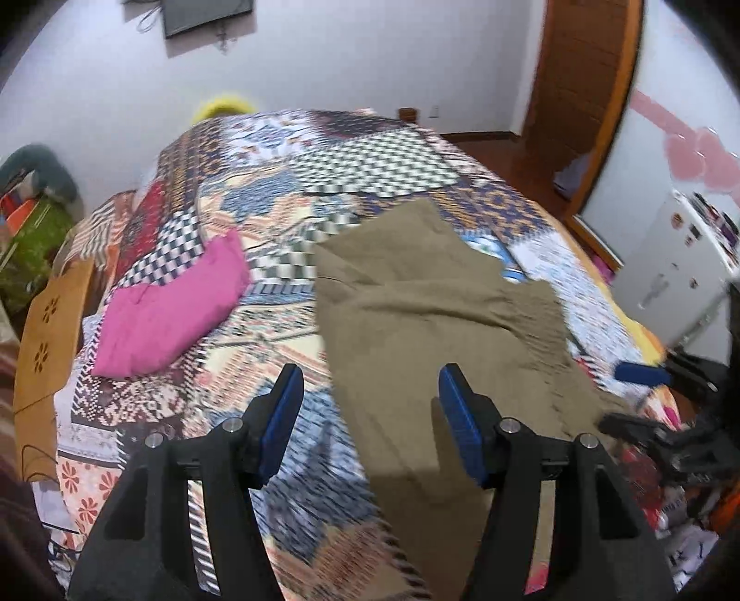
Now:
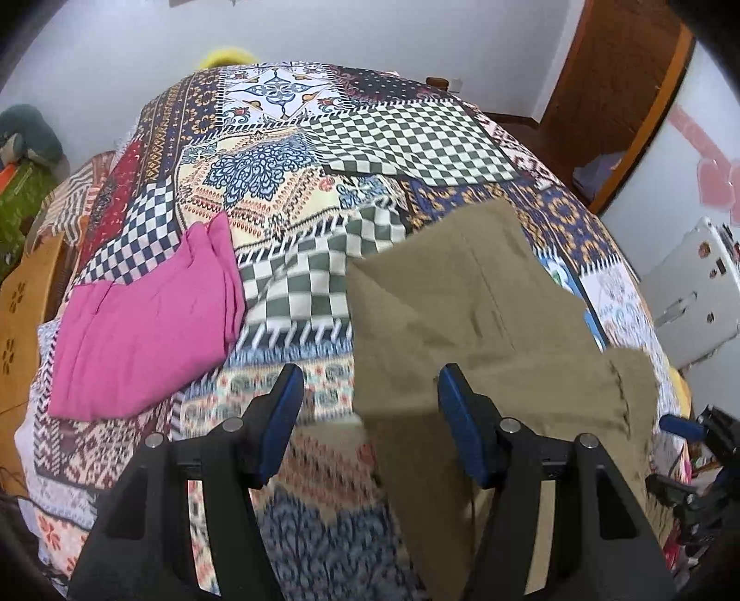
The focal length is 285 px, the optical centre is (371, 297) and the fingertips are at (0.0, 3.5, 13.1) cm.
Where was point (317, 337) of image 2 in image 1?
[295, 289]
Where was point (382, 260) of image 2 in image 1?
[334, 240]
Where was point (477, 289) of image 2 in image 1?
[401, 255]
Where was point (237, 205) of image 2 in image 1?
[245, 222]
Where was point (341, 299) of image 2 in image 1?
[312, 269]
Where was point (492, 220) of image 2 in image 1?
[413, 209]
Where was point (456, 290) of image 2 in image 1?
[382, 253]
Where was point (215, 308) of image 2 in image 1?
[232, 288]
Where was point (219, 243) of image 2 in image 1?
[234, 247]
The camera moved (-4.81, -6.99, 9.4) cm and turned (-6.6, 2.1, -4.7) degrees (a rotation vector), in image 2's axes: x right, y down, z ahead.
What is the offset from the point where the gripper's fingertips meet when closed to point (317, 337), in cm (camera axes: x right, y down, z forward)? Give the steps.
Match in image 1: (295, 289)
Lens distortion: small
With the camera's turn undone = (295, 289) rotated by (6.6, -2.1, 4.7) degrees = (285, 249)
Parallax in y = 249 − 337 = -88 px
Pixels from centre = 249 − 297 = -48 px
Depth = (focal length × move down − pixels from centre × move ahead) ÷ parallax = (285 × (-6.99) − (-48) × 9.4) ÷ (-88) = (-1992.15 − (-451.2)) ÷ (-88) = -1540.95 ÷ (-88) = 17.5 cm
Right of the camera = (x − centre x) × depth ÷ focal length = (317 − 371) × 17.5 ÷ 285 = -3.3 cm
Down from the camera = (y − centre y) × depth ÷ focal length = (337 − 297) × 17.5 ÷ 285 = 2.5 cm
Offset = (right, down, depth) − fingertips = (-3.3, 2.5, 17.5) − (0.0, 3.5, 13.1) = (-3.3, -1.0, 4.4) cm
Between the fingers? no
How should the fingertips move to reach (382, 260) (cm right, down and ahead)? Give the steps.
Match in image 1: (334, 240)
Lens distortion: small
With the camera's turn undone = (334, 240) rotated by (6.6, -2.1, 4.7) degrees = (328, 201)
Parallax in y = 201 − 260 = -59 px
Pixels from centre = 201 − 297 = -96 px
Depth = (focal length × move down − pixels from centre × move ahead) ÷ parallax = (285 × (-6.99) − (-96) × 9.4) ÷ (-59) = (-1992.15 − (-902.4)) ÷ (-59) = -1089.75 ÷ (-59) = 18.5 cm
Right of the camera = (x − centre x) × depth ÷ focal length = (382 − 371) × 18.5 ÷ 285 = 0.7 cm
Down from the camera = (y − centre y) × depth ÷ focal length = (260 − 297) × 18.5 ÷ 285 = -2.4 cm
Offset = (right, down, depth) − fingertips = (0.7, -2.4, 18.5) − (0.0, 3.5, 13.1) = (0.7, -5.9, 5.4) cm
Between the fingers? no
